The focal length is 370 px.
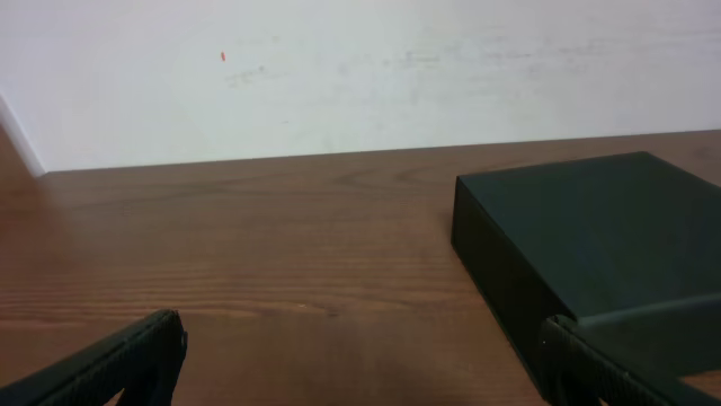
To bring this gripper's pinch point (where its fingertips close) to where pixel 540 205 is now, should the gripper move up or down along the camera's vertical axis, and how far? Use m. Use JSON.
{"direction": "up", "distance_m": 0.032}

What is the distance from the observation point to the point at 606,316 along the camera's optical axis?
200mm

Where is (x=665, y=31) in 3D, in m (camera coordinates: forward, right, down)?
(0.528, 0.440, -0.251)

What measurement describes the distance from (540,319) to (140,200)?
1.741ft

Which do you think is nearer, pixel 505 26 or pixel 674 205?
pixel 674 205

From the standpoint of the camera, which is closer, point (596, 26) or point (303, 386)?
point (303, 386)

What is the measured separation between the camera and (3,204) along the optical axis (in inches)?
21.35

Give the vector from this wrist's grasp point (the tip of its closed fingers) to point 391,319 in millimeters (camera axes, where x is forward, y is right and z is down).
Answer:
(217, 25, 65)

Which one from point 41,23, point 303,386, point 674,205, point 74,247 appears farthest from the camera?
point 41,23

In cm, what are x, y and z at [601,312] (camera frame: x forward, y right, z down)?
(20.1, 13.2, 6.1)

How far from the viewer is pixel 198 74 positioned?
1.824 ft

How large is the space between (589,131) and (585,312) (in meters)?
0.510

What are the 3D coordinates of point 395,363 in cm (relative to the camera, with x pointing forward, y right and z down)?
(27.6, 2.5, 12.1)

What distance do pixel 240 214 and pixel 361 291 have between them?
21.6 cm

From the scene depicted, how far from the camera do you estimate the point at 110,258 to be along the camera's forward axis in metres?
0.409

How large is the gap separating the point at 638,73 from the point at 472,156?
280 mm

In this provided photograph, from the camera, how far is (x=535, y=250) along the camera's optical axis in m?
0.249

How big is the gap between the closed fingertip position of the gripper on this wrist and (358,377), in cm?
19.6

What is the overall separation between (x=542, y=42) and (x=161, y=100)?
589 mm

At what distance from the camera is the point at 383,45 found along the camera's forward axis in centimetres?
53.5

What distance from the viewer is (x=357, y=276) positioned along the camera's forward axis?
0.359 metres

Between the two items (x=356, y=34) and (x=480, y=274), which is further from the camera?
(x=356, y=34)

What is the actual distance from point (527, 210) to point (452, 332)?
4.54 inches

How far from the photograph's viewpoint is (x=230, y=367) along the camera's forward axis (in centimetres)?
28.1

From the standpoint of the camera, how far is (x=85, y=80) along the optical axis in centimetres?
55.8

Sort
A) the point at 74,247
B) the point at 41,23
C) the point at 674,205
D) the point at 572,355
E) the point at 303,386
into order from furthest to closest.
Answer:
1. the point at 41,23
2. the point at 74,247
3. the point at 674,205
4. the point at 303,386
5. the point at 572,355

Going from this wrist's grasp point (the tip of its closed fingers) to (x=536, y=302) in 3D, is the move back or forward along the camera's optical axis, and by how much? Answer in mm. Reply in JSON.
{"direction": "forward", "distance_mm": 140}
